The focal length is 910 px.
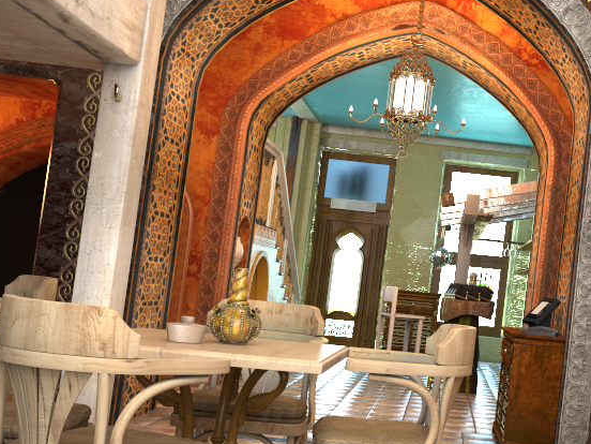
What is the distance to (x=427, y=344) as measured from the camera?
14.7 feet

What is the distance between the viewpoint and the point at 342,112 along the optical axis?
17266 millimetres

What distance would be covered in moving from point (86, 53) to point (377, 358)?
8.20 feet

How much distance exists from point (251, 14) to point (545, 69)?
3.77 metres

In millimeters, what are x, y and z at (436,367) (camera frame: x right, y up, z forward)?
(607, -623, 3877)

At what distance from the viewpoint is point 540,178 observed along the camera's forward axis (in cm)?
1143

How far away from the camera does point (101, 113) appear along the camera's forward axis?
19.0 feet

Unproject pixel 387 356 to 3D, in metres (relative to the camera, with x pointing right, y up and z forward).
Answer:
(0.46, -0.66, 4.52)

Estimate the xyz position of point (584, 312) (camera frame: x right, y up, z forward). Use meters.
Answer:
(2.35, -0.74, 7.19)

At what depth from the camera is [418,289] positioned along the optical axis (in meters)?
18.4

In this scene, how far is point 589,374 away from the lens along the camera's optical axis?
7142mm

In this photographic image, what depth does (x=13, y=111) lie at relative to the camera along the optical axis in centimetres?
1158

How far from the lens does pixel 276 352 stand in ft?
13.0

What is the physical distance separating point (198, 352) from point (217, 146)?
757 cm

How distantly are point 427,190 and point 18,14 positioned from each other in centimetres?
1414

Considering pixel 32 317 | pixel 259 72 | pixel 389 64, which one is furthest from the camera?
pixel 389 64

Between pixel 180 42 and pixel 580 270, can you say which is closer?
pixel 580 270

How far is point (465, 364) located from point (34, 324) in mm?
1762

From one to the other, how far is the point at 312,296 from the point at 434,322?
2627mm

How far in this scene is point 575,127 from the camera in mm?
8360

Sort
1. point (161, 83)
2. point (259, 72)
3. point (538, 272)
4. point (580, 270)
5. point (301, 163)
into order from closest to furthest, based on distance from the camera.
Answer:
point (580, 270), point (161, 83), point (538, 272), point (259, 72), point (301, 163)

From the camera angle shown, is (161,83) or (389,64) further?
(389,64)
